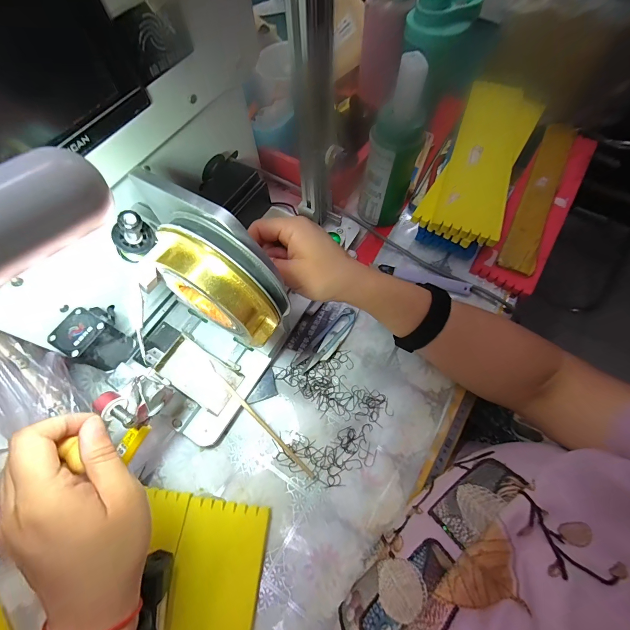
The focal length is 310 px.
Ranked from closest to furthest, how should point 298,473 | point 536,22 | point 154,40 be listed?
point 154,40, point 298,473, point 536,22

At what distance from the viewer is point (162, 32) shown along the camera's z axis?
225 millimetres

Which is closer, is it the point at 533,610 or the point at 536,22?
the point at 533,610

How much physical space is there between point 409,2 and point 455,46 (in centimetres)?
8.7

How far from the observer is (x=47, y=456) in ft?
0.592

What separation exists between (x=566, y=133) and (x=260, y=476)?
2.122 feet

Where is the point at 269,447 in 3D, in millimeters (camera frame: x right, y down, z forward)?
(-50, 144, 336)

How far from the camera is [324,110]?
30.0 cm

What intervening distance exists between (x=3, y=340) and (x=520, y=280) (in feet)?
1.841

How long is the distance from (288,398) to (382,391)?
0.359 ft

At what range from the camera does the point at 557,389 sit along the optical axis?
0.926 ft

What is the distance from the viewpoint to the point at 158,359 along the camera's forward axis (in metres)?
0.329

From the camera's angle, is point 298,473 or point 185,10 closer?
point 185,10

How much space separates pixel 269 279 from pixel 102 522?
0.179 metres

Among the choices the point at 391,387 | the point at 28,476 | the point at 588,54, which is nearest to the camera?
the point at 28,476

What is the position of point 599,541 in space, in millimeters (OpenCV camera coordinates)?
(174, 139, 189)

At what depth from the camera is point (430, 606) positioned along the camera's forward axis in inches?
7.79

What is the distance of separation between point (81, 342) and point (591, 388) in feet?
1.486

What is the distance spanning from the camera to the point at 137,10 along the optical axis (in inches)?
8.12

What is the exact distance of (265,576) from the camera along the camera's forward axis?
11.38 inches

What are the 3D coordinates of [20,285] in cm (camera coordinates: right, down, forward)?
(-24.4, -2.4, 25.5)

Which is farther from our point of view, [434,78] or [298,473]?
[434,78]

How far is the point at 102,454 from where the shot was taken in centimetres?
20.4
